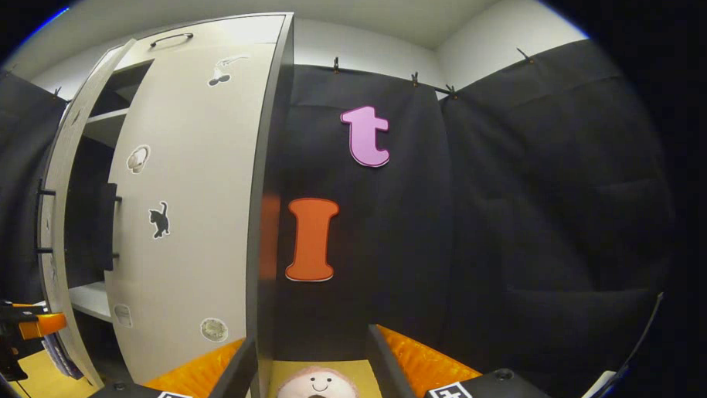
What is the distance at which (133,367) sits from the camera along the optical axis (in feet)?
0.666

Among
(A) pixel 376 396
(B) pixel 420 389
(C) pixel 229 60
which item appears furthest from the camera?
(A) pixel 376 396

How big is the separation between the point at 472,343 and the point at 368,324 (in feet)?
1.486

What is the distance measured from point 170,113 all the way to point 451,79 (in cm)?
210.4

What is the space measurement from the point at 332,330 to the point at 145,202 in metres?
0.785

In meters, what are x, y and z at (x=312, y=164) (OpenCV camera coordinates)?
(-0.144, -0.141, 0.875)

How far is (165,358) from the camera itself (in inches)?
9.18

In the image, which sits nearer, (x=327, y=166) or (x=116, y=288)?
(x=116, y=288)

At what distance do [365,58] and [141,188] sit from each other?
65.88 inches

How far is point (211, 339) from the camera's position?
26.8cm

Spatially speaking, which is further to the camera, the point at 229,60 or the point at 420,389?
the point at 229,60

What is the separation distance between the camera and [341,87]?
998mm

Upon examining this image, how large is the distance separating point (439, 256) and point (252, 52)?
0.982m

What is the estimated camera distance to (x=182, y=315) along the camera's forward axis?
0.861 ft

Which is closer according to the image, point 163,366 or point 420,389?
point 420,389

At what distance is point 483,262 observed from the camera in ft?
2.793

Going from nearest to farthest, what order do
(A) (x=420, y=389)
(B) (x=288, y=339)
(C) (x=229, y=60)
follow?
(A) (x=420, y=389) < (C) (x=229, y=60) < (B) (x=288, y=339)

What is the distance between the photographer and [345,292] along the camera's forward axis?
2.695ft

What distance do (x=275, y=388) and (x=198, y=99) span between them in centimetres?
84.6

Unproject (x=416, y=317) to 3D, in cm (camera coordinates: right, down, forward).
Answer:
(28.1, 52.4, 87.0)

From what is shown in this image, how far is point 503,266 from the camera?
776 mm

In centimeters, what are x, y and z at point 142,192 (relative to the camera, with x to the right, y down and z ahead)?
(-31.9, -2.4, 27.6)

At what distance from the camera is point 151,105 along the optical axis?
0.302 m
